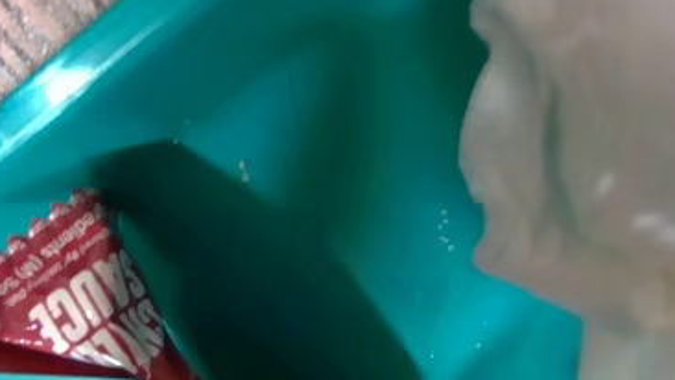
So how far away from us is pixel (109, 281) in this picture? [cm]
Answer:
7 cm
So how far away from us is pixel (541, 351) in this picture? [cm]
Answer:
9 cm
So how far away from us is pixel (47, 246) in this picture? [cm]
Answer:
7 cm
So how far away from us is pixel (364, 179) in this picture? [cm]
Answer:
8 cm
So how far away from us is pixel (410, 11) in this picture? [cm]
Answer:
7 cm
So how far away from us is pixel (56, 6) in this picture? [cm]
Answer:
7 cm
